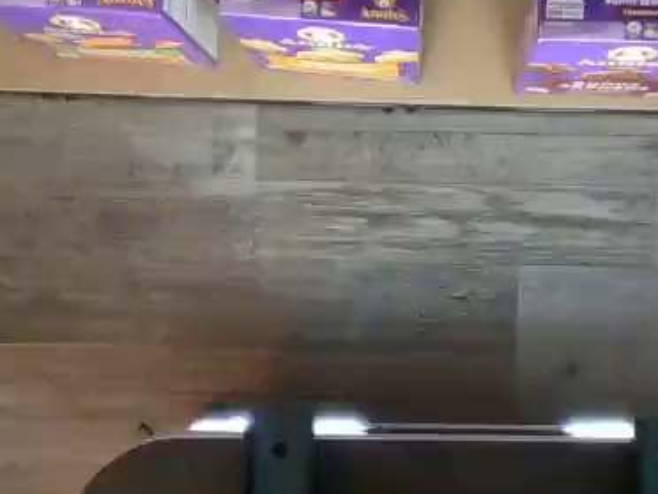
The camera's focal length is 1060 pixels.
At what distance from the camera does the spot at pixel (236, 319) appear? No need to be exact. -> approx. 102 cm
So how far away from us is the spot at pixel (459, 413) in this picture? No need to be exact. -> approx. 100 cm
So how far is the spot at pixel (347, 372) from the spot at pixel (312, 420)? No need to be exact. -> approx. 36 cm
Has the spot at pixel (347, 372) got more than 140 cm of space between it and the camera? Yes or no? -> no
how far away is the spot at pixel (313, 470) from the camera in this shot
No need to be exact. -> approx. 65 cm
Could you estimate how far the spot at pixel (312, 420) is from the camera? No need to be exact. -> approx. 65 cm
